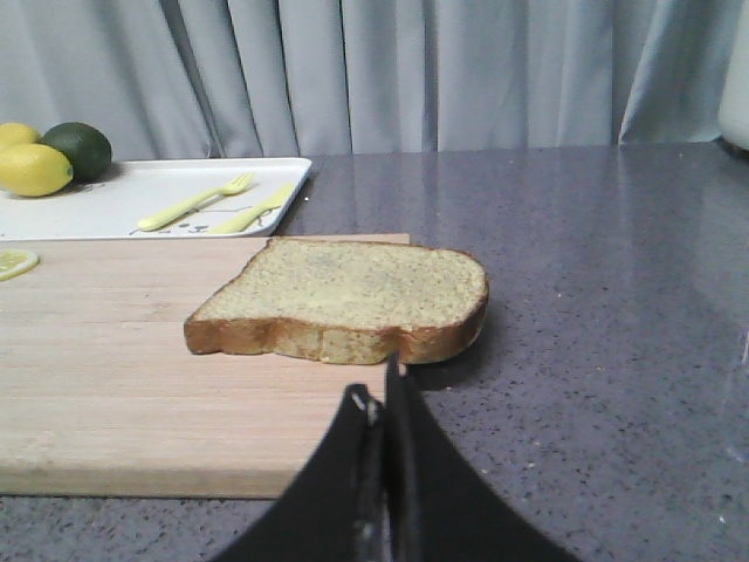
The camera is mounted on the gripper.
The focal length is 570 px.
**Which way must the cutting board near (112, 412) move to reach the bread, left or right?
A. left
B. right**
B.

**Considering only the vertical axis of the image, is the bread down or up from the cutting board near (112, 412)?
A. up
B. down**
A.

